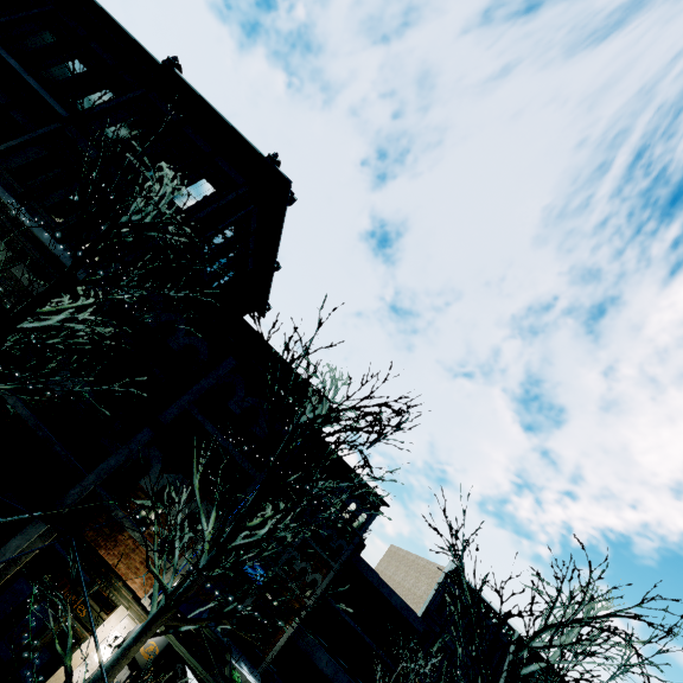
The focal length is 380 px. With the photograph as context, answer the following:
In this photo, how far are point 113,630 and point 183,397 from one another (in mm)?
5200

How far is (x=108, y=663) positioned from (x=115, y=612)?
3077mm

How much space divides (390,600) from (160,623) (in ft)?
85.1

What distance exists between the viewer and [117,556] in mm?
9158

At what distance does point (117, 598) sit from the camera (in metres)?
8.92

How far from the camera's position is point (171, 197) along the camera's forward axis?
8.38 metres

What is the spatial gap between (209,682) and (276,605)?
16441 millimetres

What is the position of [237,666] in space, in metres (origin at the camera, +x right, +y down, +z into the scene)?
(-5.45, 17.06, 20.62)

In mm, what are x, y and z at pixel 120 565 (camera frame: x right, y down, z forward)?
(-5173, 5203, 9116)

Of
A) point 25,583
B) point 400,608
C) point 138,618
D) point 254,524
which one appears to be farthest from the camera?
point 400,608

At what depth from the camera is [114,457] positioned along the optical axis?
9619mm

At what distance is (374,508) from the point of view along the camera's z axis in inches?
1068

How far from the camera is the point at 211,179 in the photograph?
41.6ft

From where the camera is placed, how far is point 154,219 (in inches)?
313

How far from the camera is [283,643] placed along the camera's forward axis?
76.3 feet

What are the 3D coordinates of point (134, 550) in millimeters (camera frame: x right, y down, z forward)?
(-4930, 4960, 9269)

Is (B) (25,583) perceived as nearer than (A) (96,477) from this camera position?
No

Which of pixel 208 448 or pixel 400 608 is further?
pixel 400 608

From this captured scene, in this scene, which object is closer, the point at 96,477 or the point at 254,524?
the point at 254,524

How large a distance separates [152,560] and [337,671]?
23.2 meters

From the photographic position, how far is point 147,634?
647cm

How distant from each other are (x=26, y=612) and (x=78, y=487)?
2.61 m

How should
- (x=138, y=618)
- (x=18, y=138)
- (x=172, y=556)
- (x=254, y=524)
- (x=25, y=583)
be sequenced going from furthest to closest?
(x=25, y=583) > (x=18, y=138) > (x=172, y=556) > (x=138, y=618) > (x=254, y=524)
